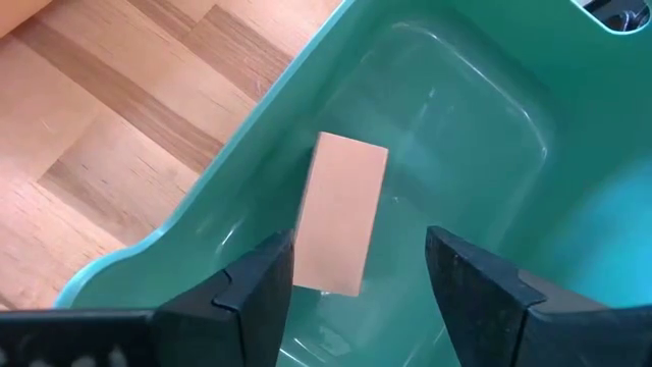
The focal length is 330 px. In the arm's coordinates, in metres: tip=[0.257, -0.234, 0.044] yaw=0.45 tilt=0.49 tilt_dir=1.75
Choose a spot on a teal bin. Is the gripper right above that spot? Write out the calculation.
Teal bin: at (489, 133)
Going straight down, the gripper lands at: (350, 237)
Offset right in the picture ≈ 0.081 m
Offset up in the picture ≈ 0.052 m
Picture right, in the arm's axes = (cos(yaw), sin(yaw)) = (cos(0.45), sin(0.45)) = (0.900, 0.435)
Picture up, in the arm's axes = (-sin(yaw), cos(yaw)) = (-0.435, 0.900)
Move = offset right × picture right + offset up × picture up = 0.081 × (0.900, 0.435) + 0.052 × (-0.435, 0.900) = (0.050, 0.082) m
Goal = tip + move = (0.257, -0.234) + (0.050, 0.082) = (0.307, -0.152) m
Length of the move = √(0.050² + 0.082²) = 0.096 m
Lined up (within 0.02 m)? 0.096 ≥ 0.02, so no
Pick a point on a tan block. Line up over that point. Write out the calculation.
Tan block: at (339, 213)
Going straight down, the gripper lands at: (350, 237)
Offset right in the picture ≈ -0.005 m
Offset up in the picture ≈ 0.009 m
Picture right, in the arm's axes = (cos(yaw), sin(yaw)) = (cos(0.45), sin(0.45)) = (0.900, 0.435)
Picture up, in the arm's axes = (-sin(yaw), cos(yaw)) = (-0.435, 0.900)
Move = offset right × picture right + offset up × picture up = -0.005 × (0.900, 0.435) + 0.009 × (-0.435, 0.900) = (-0.008, 0.006) m
Goal = tip + move = (0.257, -0.234) + (-0.008, 0.006) = (0.249, -0.228) m
Length of the move = √((-0.008)² + 0.006²) = 0.010 m
Already lined up (within 0.02 m)? 0.010 < 0.02, so yes
